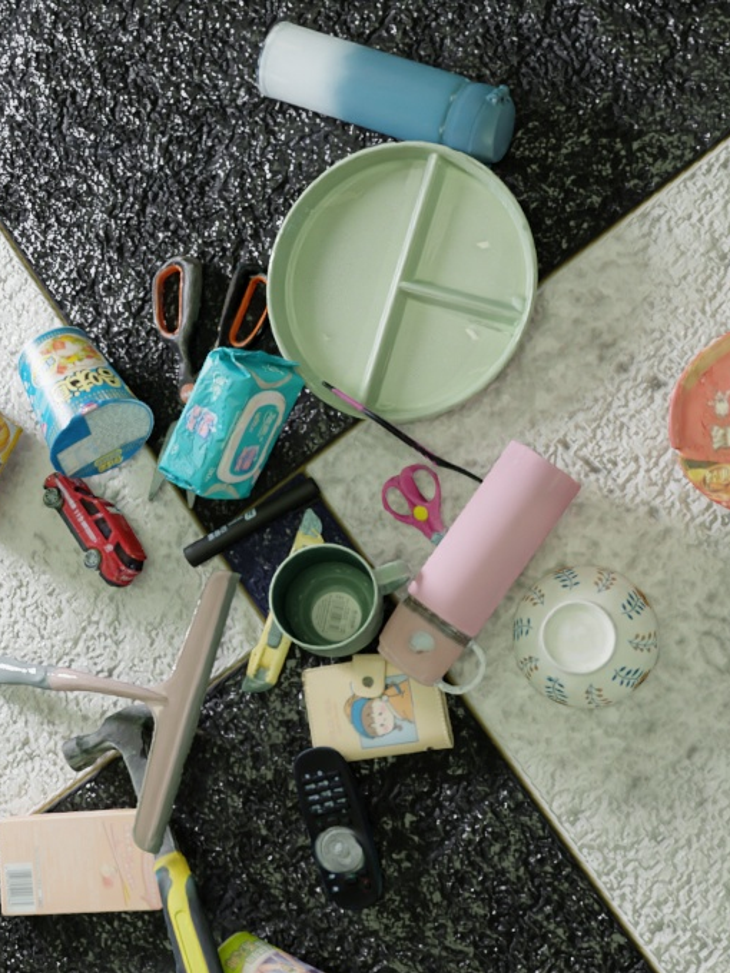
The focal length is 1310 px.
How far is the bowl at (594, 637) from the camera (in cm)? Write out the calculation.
Opposite edges: (512, 636), (658, 636)
Actual size across the view ≈ 11.2 cm
Apparent size = 658 - 512 = 146 px
Depth = focal length · actual size / apparent size = 1310 · 11.2 / 146 = 100.5 cm
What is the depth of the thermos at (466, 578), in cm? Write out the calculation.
Opposite edges: (549, 461), (400, 671)
Actual size across the view ≈ 20.1 cm
Apparent size = √((549 - 400)² + (671 - 461)²) = 257 px
Depth = focal length · actual size / apparent size = 1310 · 20.1 / 257 = 102.5 cm
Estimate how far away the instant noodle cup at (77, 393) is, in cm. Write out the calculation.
Opposite edges: (57, 327), (113, 468)
Actual size across the view ≈ 13.3 cm
Apparent size = √((113 - 57)² + (468 - 327)²) = 152 px
Depth = focal length · actual size / apparent size = 1310 · 13.3 / 152 = 114.6 cm
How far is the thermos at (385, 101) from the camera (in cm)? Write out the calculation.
Opposite edges: (259, 55), (513, 132)
Actual size across the view ≈ 22.2 cm
Apparent size = √((513 - 259)² + (132 - 55)²) = 265 px
Depth = focal length · actual size / apparent size = 1310 · 22.2 / 265 = 109.7 cm
